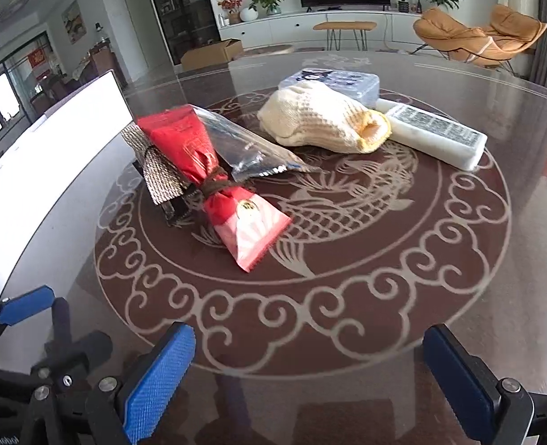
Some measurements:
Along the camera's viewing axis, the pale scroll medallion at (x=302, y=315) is 5.2 inches out.
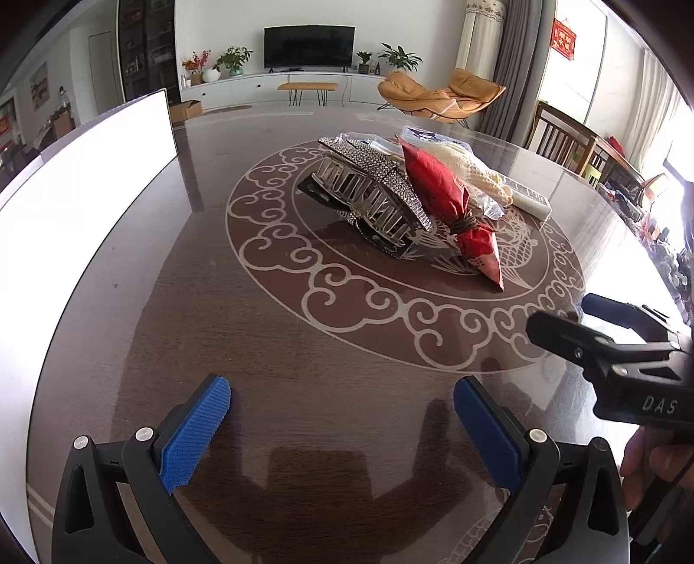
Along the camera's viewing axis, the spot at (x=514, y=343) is 5.4 inches out.
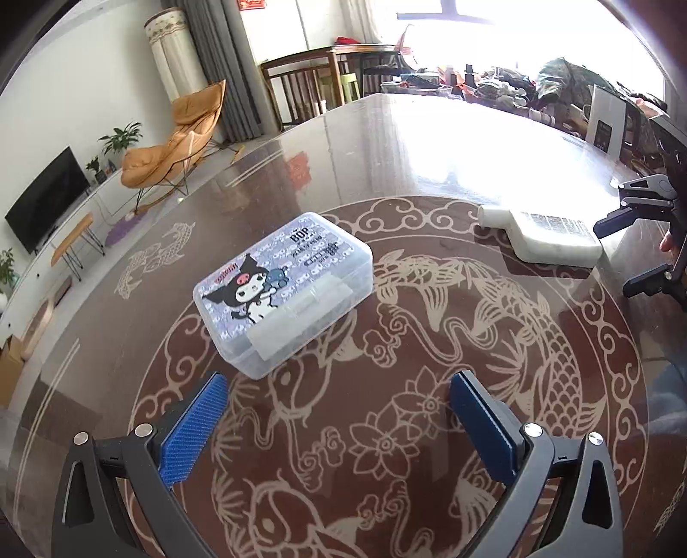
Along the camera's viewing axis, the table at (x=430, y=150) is 11.0 inches out.
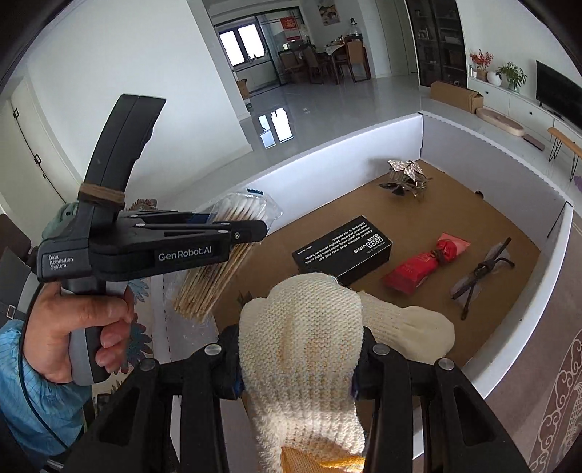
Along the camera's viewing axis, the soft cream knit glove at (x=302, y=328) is 3.1 inches out.
